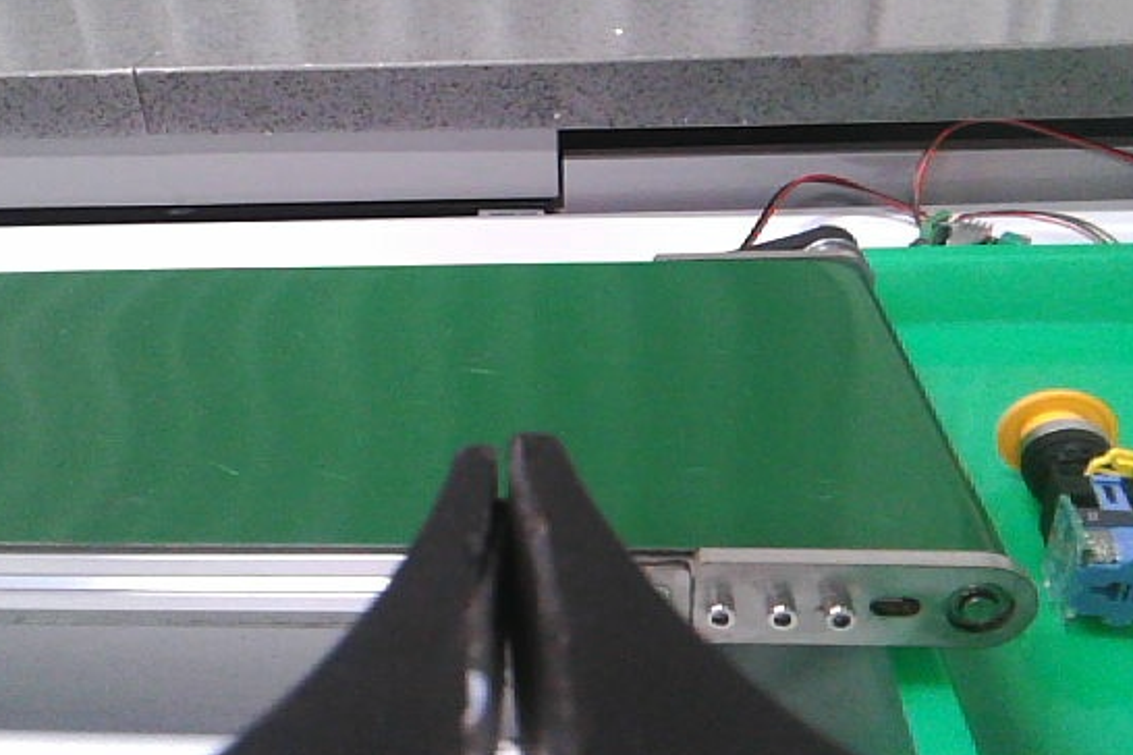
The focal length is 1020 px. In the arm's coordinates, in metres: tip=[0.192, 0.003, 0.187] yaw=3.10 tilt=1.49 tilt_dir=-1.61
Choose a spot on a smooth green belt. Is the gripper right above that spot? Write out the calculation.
Smooth green belt: pixel (362, 393)
Spot straight below the gripper: below the picture
Error right in the picture ≈ -0.053 m
Error up in the picture ≈ 0.182 m
Picture right, in the arm's axes = (cos(yaw), sin(yaw)) = (cos(3.10), sin(3.10)) = (-0.999, 0.042)
Picture up, in the arm's axes = (-sin(yaw), cos(yaw)) = (-0.042, -0.999)
Move = error right · picture right + error up · picture up = -0.053 · (-0.999, 0.042) + 0.182 · (-0.042, -0.999) = (0.045, -0.184) m
Target = tip + move = (0.192, 0.003) + (0.045, -0.184) = (0.237, -0.181) m
Length of the move = √(0.045² + (-0.184)²) = 0.189 m
Lined up (within 0.02 m)? 0.189 ≥ 0.02, so no
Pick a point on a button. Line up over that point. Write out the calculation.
Button: pixel (1084, 484)
Spot straight below the gripper: below the picture
Error right in the picture ≈ 0.173 m
Error up in the picture ≈ 0.171 m
Picture right, in the arm's axes = (cos(yaw), sin(yaw)) = (cos(3.10), sin(3.10)) = (-0.999, 0.042)
Picture up, in the arm's axes = (-sin(yaw), cos(yaw)) = (-0.042, -0.999)
Move = error right · picture right + error up · picture up = 0.173 · (-0.999, 0.042) + 0.171 · (-0.042, -0.999) = (-0.180, -0.164) m
Target = tip + move = (0.192, 0.003) + (-0.180, -0.164) = (0.012, -0.161) m
Length of the move = √((-0.180)² + (-0.164)²) = 0.244 m
Lined up already (within 0.02 m)? 0.244 ≥ 0.02, so no
